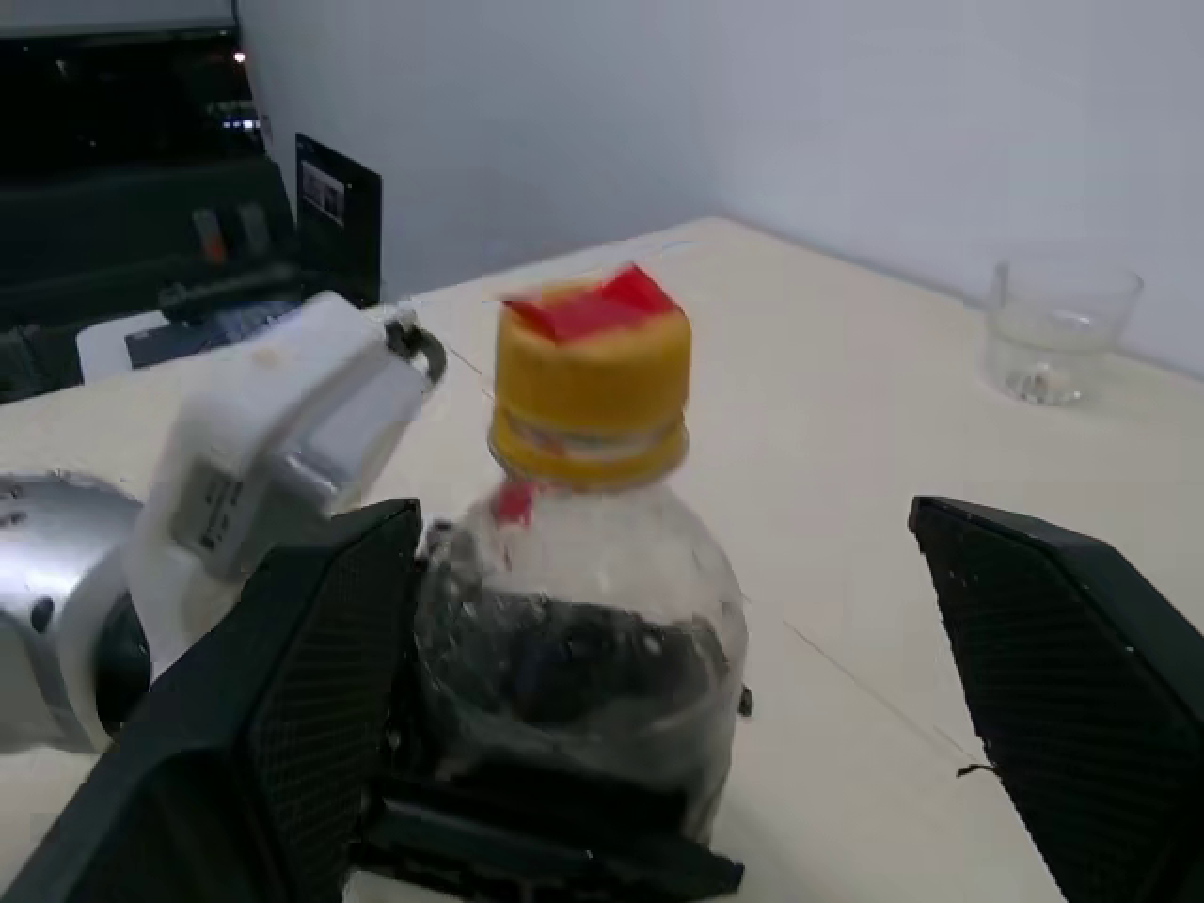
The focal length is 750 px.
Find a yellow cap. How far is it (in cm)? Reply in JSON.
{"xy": [589, 382], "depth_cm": 9.1}
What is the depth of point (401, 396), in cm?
11.8
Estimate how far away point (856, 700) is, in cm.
29.7
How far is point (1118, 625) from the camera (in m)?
0.07
